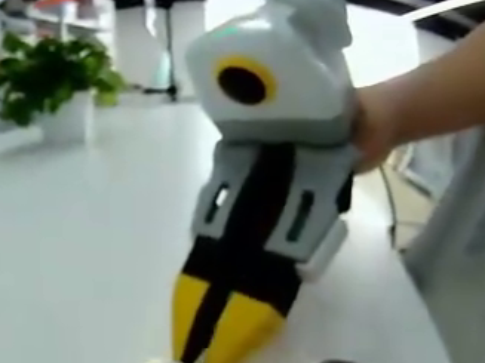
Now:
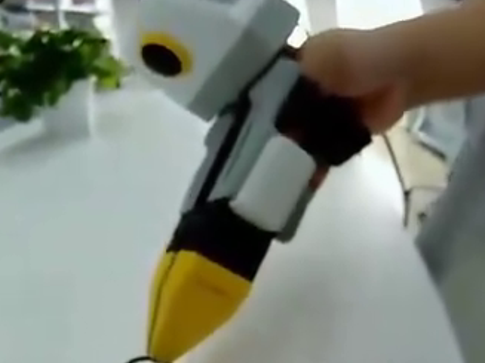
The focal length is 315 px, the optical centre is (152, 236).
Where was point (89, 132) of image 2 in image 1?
[86, 143]
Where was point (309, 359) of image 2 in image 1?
[308, 353]
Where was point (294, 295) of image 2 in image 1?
hidden
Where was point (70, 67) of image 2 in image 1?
[73, 77]
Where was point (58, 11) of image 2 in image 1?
[62, 23]
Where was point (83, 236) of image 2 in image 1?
[83, 237]
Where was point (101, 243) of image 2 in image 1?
[101, 244]
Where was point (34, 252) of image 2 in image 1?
[33, 248]
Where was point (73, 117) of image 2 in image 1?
[70, 128]
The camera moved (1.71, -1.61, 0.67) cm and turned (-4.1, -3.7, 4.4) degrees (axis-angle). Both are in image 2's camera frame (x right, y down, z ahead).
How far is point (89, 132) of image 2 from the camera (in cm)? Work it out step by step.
Same point in image 1: (86, 143)
Lens distortion: too large to triangulate
Estimated depth: about 71.1 cm
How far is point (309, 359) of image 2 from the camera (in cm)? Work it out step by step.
Same point in image 1: (308, 353)
Lens distortion: too large to triangulate
Estimated depth: about 14.3 cm
